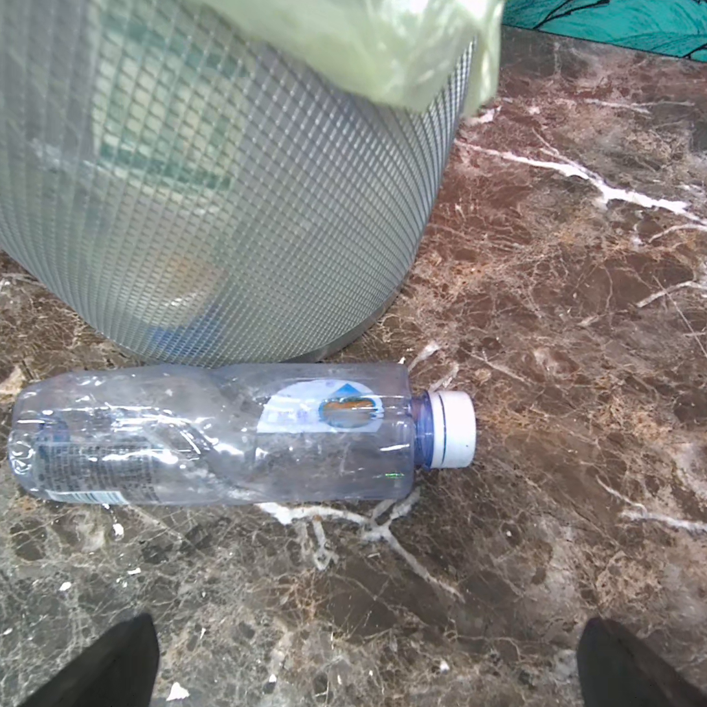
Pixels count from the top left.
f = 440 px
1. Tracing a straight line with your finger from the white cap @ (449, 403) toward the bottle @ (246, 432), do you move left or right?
left
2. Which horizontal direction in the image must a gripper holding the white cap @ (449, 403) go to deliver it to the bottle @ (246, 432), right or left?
left
